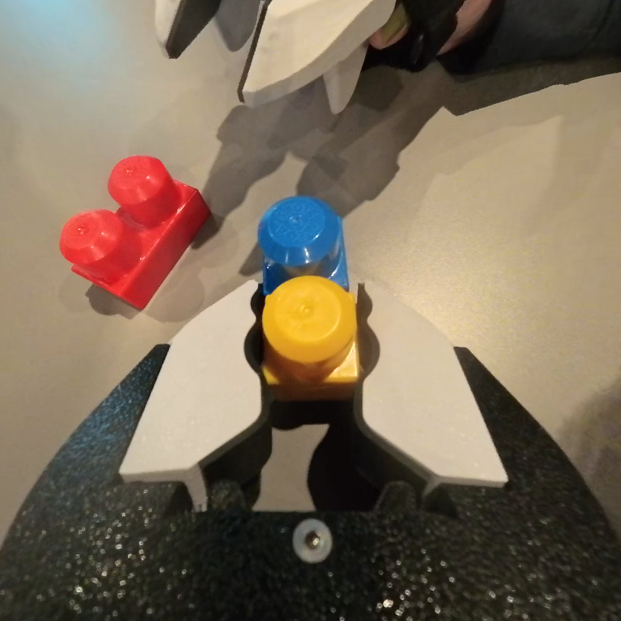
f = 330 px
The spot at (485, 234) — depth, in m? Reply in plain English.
It's about 0.16 m away.
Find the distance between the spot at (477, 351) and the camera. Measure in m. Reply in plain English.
Maybe 0.14 m.
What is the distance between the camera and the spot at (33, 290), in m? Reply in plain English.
The camera is 0.17 m from the spot at (33, 290).
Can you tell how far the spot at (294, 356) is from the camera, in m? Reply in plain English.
Roughly 0.09 m from the viewpoint.
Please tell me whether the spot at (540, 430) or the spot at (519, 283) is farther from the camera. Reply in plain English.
The spot at (519, 283) lies farther out.
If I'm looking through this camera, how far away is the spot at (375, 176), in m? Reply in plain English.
Depth: 0.18 m.
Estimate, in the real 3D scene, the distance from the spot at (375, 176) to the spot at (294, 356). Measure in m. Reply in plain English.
Around 0.13 m.
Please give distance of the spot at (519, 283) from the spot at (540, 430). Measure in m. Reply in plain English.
approx 0.10 m
